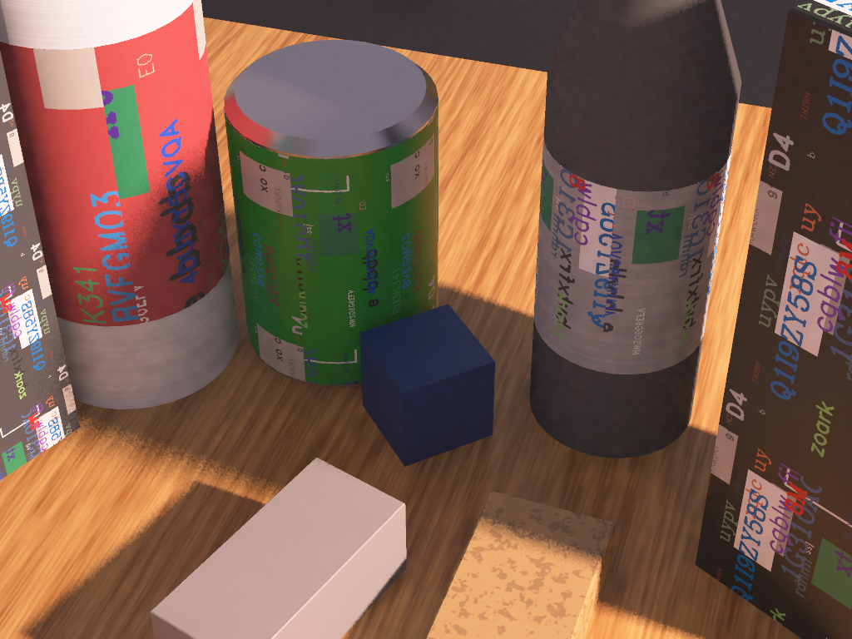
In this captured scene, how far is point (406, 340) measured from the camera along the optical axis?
0.523 m

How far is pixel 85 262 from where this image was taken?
0.505 metres

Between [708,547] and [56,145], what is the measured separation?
0.246m

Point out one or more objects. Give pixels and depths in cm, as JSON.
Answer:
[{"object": "cube", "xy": [427, 383], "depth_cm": 50.6}]

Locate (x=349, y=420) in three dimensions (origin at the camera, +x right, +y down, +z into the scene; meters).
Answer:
(-0.028, 0.037, 0.543)

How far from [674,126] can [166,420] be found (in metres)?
0.219

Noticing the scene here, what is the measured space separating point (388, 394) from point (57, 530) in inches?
4.77

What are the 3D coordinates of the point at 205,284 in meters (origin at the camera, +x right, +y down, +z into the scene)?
(-0.079, -0.012, 0.534)

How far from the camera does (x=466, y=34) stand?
81.02 inches

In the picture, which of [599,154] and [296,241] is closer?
[599,154]

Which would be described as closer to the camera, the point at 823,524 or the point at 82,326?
the point at 823,524

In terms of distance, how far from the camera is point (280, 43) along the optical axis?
756 mm

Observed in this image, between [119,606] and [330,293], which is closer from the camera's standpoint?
[119,606]

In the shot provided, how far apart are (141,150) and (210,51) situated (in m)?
0.281

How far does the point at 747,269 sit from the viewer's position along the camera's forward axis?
40.9cm

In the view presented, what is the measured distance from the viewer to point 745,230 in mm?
632

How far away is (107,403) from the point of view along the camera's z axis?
54.7cm

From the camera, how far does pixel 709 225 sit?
1.559 ft
